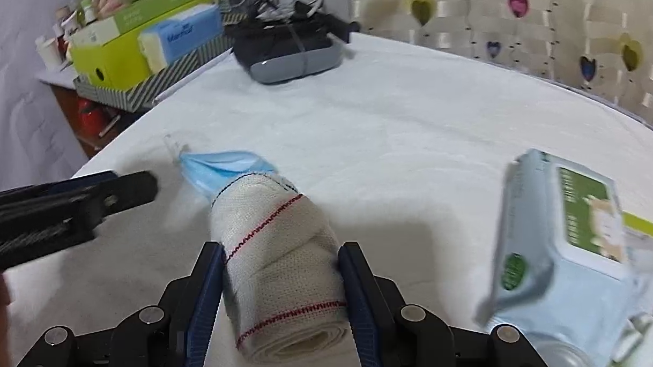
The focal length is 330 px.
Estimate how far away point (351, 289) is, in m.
0.098
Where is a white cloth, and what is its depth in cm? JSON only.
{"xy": [284, 296], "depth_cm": 9.9}
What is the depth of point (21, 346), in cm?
18.4
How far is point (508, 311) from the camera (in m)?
0.134
